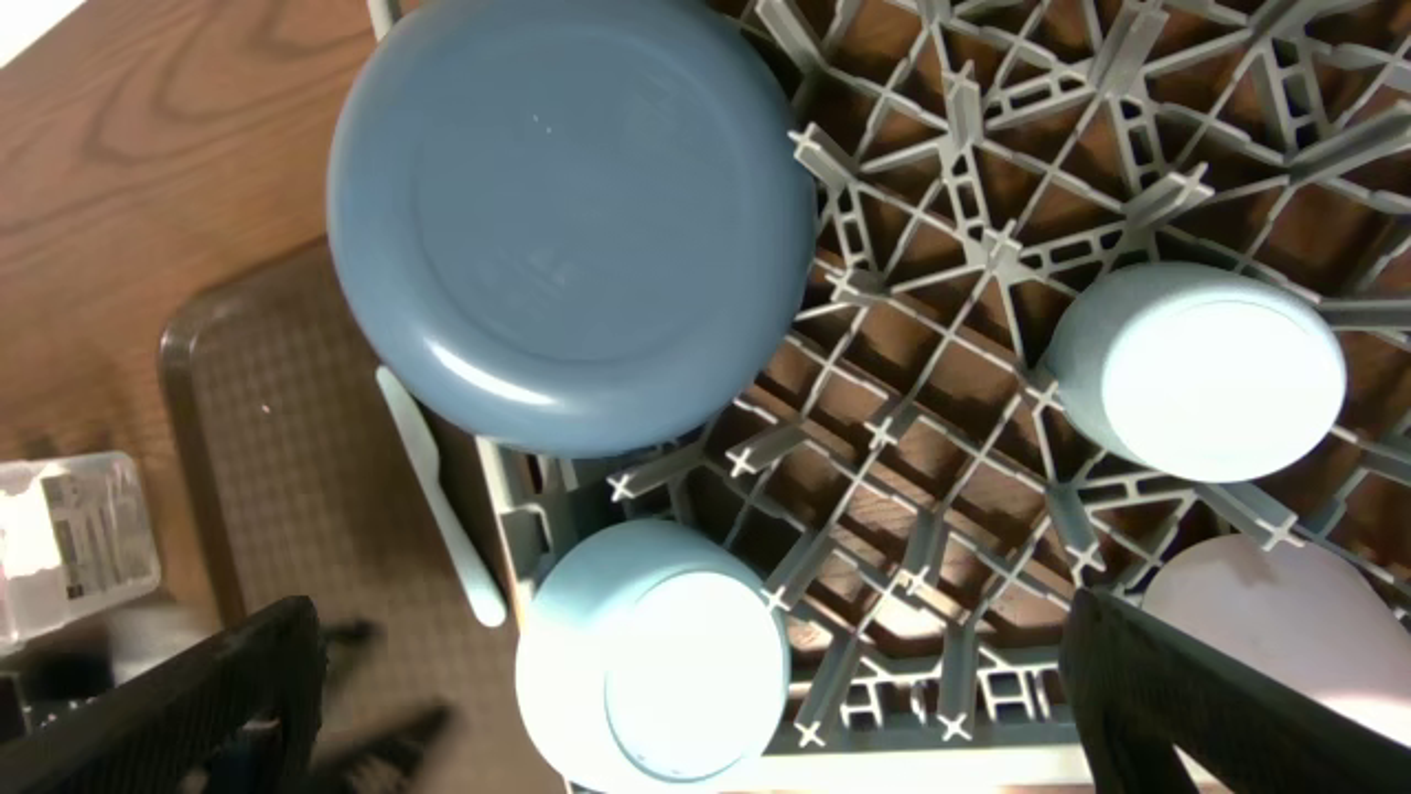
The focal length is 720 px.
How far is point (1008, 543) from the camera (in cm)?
31.8
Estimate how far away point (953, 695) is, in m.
0.27
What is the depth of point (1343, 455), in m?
0.27
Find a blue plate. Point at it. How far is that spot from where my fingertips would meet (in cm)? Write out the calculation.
Where the fingertips would meet: at (697, 656), depth ≈ 9.5 cm
Blue plate: at (569, 188), depth ≈ 25.4 cm
Forward = object depth − fingertip depth = 25.4 − 9.5 = 15.9 cm
Right of the fingertips ≈ -4.5 cm
Down from the fingertips ≈ -10.7 cm
Total distance = √(forward² + right² + down²) = √(15.9² + (-4.5)² + (-10.7)²) = 19.7 cm
